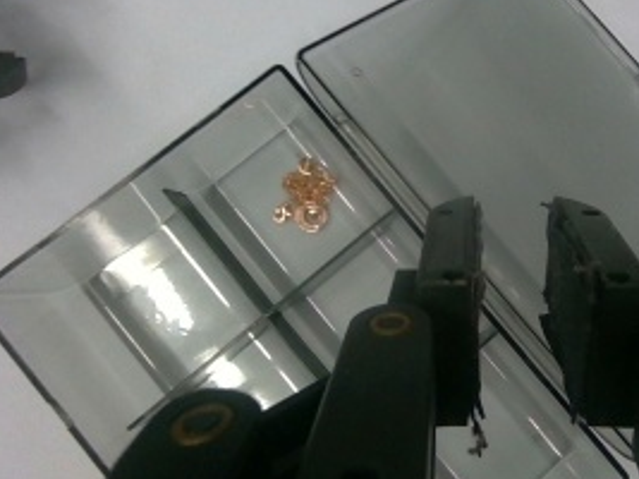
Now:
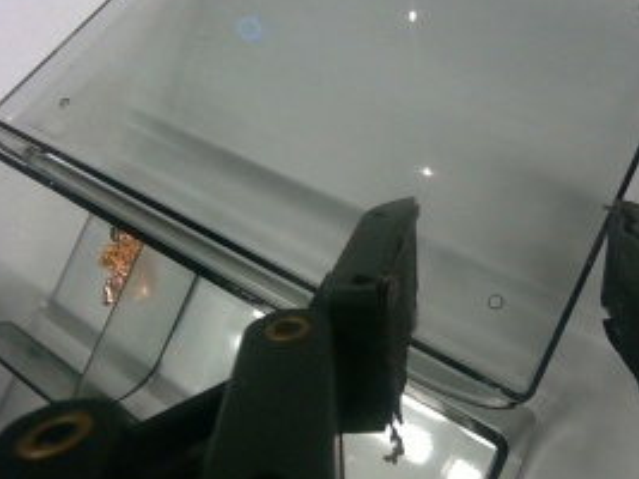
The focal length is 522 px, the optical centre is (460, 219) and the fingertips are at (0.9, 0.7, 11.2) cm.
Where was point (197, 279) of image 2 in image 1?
[364, 234]
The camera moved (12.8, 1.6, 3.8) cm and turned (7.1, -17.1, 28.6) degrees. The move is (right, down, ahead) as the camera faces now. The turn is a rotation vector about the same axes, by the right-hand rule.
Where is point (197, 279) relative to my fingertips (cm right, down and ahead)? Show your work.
In image 1: (364, 234)
Lens distortion: small
With the camera's turn undone = (364, 234) rotated by (-7.1, 17.1, -28.6) degrees = (550, 303)
Shift in x = 550 - 197 = 353 px
Pixels from centre = 550 - 460 = 90 px
Depth = (focal length * move right - pixels from centre * move ahead) / shift = (522 * 12.8 - 90 * 3.8) / 353 = (6681.6 - 342) / 353 = 6339.6 / 353 = 18.0 cm
Right of the camera = (x - centre x) * depth / focal length = (197 - 460) * 18.0 / 522 = -9.1 cm
Down from the camera = (y - centre y) * depth / focal length = (279 - 219) * 18.0 / 522 = 2.1 cm
Offset = (right, down, depth) - fingertips = (-9.1, 2.1, 18.0) - (0.9, 0.7, 11.2) = (-10.0, 1.4, 6.8) cm
If I closed now, would that point be between the fingertips? no
